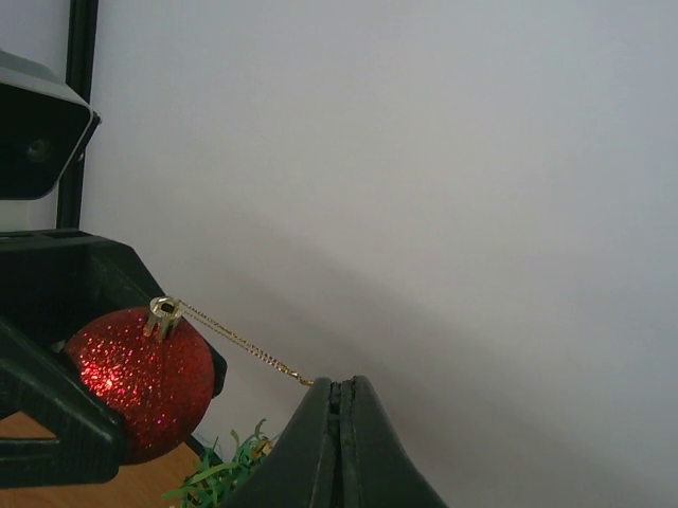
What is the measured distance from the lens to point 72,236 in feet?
0.606

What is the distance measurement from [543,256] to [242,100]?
40.5 cm

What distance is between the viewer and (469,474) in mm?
451

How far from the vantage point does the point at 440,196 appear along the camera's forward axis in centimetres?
42.2

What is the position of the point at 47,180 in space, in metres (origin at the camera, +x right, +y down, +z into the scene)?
(-0.105, -0.026, 0.148)

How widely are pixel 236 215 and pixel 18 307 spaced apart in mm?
430

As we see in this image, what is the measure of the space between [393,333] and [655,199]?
0.276 m

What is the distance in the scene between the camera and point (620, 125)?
0.335 metres

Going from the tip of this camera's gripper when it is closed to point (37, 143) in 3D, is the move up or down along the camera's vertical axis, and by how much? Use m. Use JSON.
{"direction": "up", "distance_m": 0.068}

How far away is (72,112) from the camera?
5.42 inches

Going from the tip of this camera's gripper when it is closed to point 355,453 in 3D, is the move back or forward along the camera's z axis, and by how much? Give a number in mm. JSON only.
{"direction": "back", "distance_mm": 34}

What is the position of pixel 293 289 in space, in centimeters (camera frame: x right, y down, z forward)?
(-5.8, 4.9, 54.0)

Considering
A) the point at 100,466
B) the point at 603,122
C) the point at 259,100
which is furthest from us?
the point at 259,100

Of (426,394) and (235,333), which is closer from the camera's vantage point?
(426,394)

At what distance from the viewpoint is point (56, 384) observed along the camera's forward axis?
11.0 cm

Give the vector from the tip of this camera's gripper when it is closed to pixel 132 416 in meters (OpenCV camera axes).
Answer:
(-0.059, 0.013, 0.018)

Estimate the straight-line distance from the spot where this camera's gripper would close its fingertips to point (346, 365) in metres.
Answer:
0.434

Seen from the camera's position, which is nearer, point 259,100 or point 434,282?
point 434,282

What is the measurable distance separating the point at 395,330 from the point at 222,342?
29.5 centimetres

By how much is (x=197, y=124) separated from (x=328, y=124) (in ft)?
0.726

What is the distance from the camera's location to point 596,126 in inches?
13.50

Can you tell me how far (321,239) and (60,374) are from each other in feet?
1.312

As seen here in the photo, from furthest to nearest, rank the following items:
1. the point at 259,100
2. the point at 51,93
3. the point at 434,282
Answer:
the point at 259,100 > the point at 434,282 > the point at 51,93

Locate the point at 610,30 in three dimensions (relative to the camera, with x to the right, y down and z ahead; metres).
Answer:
(0.218, -0.178, 0.328)

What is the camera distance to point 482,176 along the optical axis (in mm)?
397

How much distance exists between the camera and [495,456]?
43.3 cm
